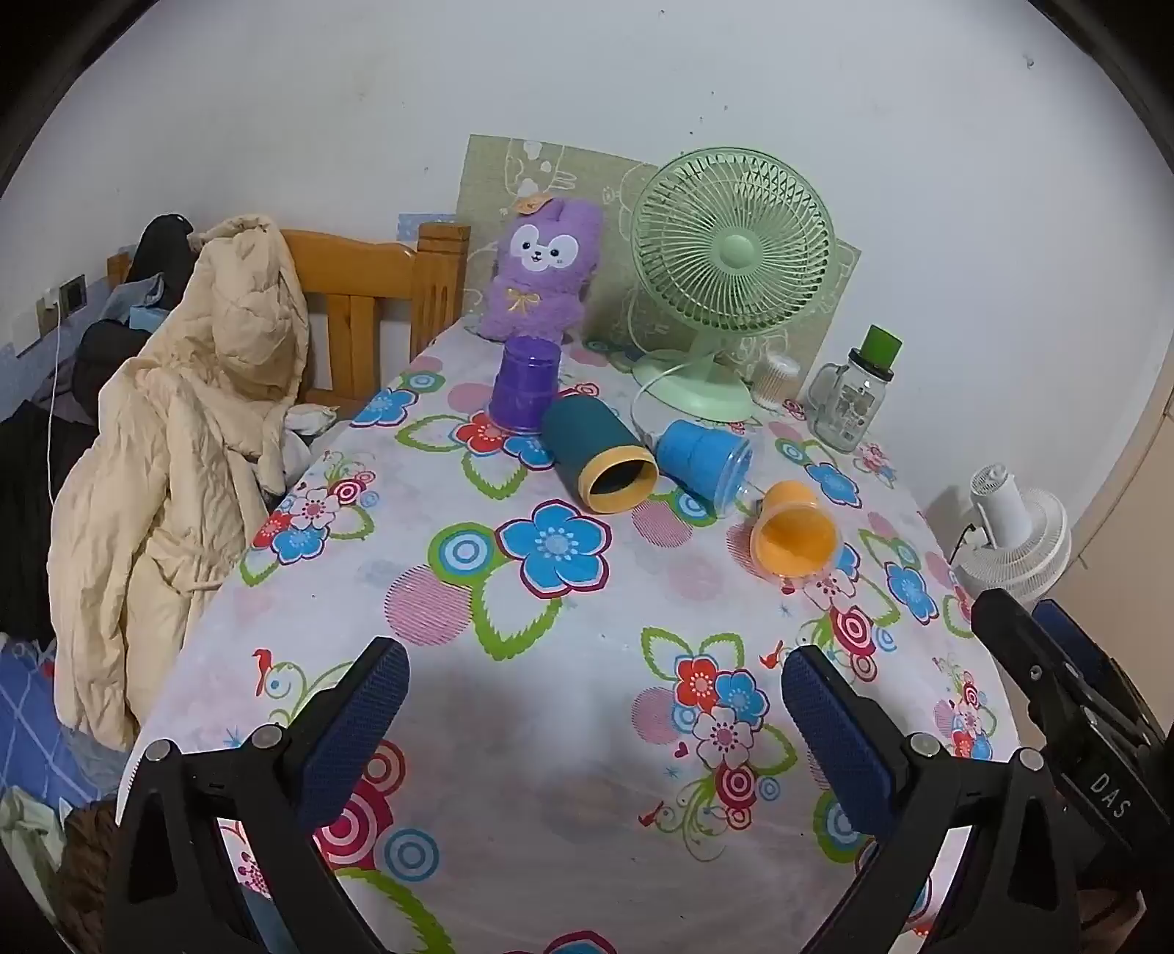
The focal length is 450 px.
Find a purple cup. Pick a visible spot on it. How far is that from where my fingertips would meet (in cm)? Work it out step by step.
Where the fingertips would meet: pixel (590, 630), depth ≈ 13.1 cm
Purple cup: pixel (523, 382), depth ≈ 39.3 cm
Ahead = object depth - fingertip depth = 39.3 - 13.1 = 26.2 cm
Right of the fingertips ≈ -6.1 cm
Down from the fingertips ≈ -15.2 cm
Distance = sqrt(ahead^2 + right^2 + down^2) = sqrt(26.2^2 + (-6.1)^2 + (-15.2)^2) = 30.9 cm
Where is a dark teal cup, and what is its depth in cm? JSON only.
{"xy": [599, 453], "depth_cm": 34.0}
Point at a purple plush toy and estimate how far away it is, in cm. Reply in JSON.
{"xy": [541, 272], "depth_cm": 51.4}
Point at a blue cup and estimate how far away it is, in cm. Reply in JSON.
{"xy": [703, 459], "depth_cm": 37.8}
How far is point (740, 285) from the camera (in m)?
0.400
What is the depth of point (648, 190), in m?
0.368
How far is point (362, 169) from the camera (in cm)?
47.4
